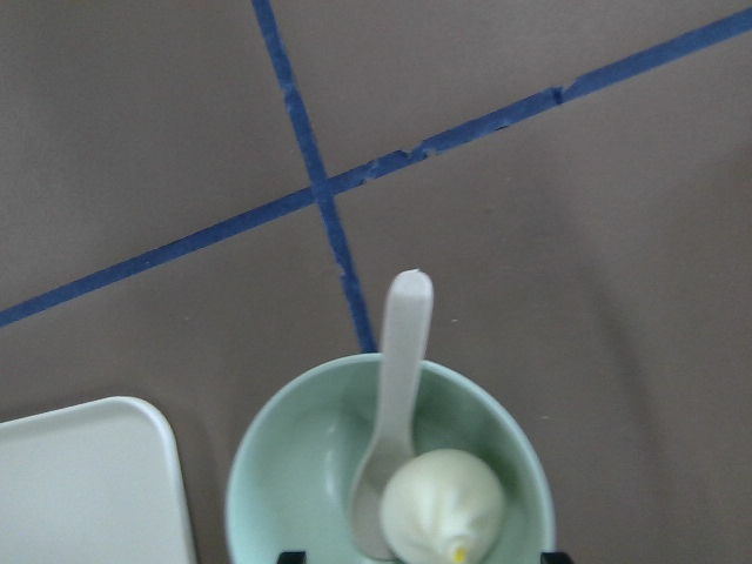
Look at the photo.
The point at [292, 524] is 2.9 cm above the table.
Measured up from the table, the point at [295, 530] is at 2.8 cm.
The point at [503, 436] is 2.8 cm above the table.
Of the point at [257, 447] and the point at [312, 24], the point at [257, 447] is higher.
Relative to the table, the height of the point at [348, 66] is 0.0 cm.
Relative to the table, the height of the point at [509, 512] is 2.2 cm.
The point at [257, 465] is 5.0 cm above the table.
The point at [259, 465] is 4.8 cm above the table.
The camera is 27.5 cm above the table.
